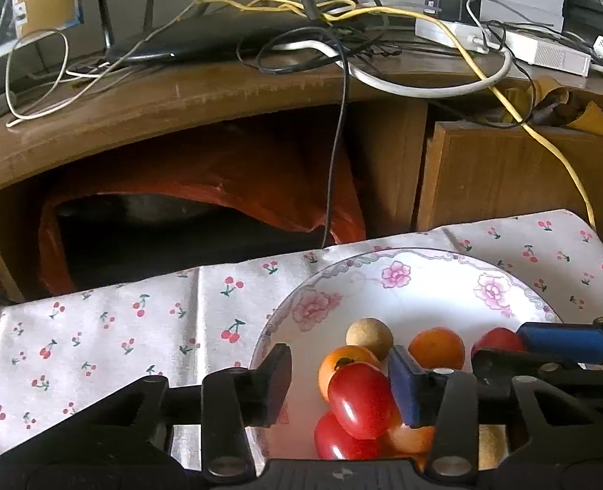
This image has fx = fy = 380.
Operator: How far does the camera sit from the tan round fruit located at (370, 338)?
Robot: Looking through the camera, the tan round fruit located at (370, 338) is about 0.194 m away.
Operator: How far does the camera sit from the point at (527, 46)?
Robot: Looking through the camera, the point at (527, 46) is about 0.358 m away.
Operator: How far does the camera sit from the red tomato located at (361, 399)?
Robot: Looking through the camera, the red tomato located at (361, 399) is about 0.143 m away.
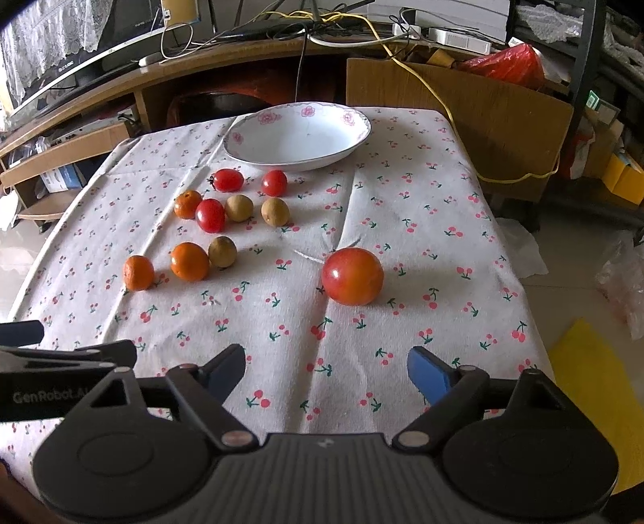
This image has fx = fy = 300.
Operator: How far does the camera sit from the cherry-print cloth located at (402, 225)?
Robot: Looking through the camera, the cherry-print cloth located at (402, 225) is about 0.266 m away.
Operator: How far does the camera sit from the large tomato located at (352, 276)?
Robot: Looking through the camera, the large tomato located at (352, 276) is about 0.195 m away.
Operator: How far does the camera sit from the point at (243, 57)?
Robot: Looking through the camera, the point at (243, 57) is about 0.390 m away.
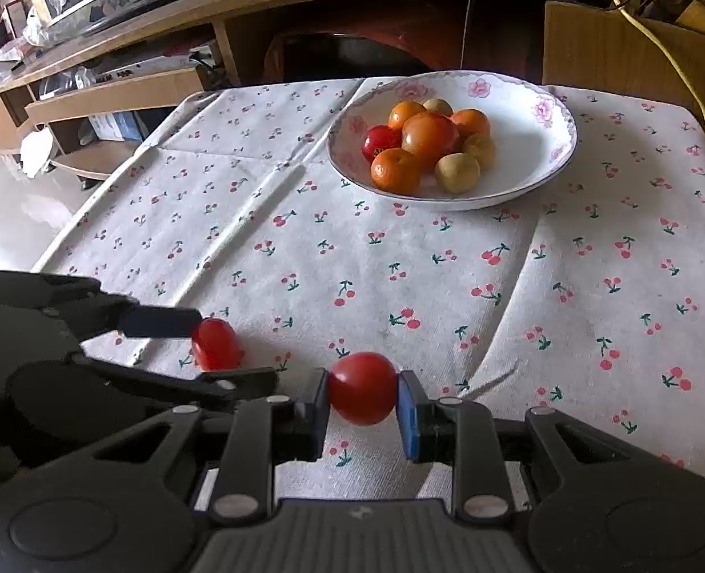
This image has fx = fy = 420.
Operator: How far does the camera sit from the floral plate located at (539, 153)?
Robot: Looking through the camera, the floral plate located at (539, 153) is about 0.273 m away.
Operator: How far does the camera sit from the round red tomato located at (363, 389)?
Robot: Looking through the camera, the round red tomato located at (363, 389) is about 0.135 m away.
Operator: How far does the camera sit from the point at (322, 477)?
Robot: Looking through the camera, the point at (322, 477) is about 0.182 m away.
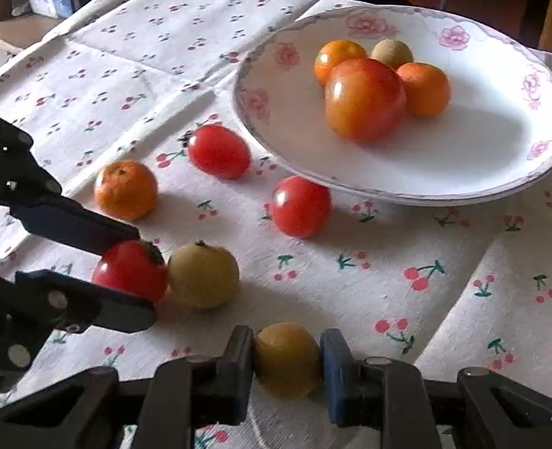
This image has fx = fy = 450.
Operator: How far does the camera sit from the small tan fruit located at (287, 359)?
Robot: Looking through the camera, the small tan fruit located at (287, 359) is about 0.137 m away.
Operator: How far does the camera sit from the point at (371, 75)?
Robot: Looking through the camera, the point at (371, 75) is about 0.203 m away.
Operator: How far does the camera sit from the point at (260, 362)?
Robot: Looking through the camera, the point at (260, 362) is about 0.138 m away.
